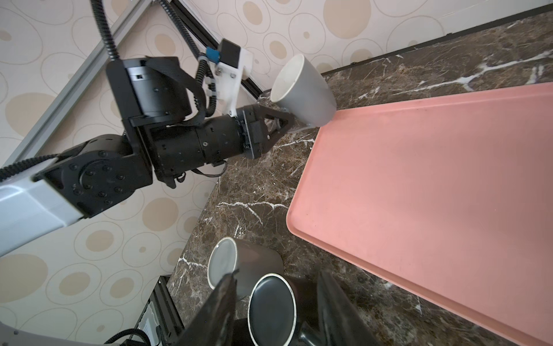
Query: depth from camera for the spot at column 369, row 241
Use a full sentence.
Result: The camera is separated from the spot at column 369, row 241 by 28.7 centimeters.
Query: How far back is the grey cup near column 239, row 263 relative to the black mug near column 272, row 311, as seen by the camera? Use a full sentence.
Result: From the viewpoint, the grey cup near column 239, row 263 is farther than the black mug near column 272, row 311 by approximately 6.2 centimeters.
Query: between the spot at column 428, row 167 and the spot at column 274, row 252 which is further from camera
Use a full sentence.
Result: Between the spot at column 428, row 167 and the spot at column 274, row 252, the object deeper in the scene is the spot at column 274, row 252.
